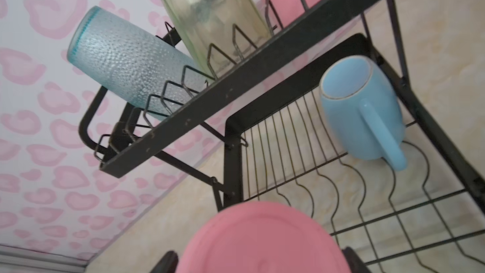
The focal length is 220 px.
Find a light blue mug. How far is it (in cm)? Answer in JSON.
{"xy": [360, 104], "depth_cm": 22.9}
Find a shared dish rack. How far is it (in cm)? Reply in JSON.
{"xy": [431, 237], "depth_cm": 22.1}
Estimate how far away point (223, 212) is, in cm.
8.7
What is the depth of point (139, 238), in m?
0.57
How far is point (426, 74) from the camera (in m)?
0.33
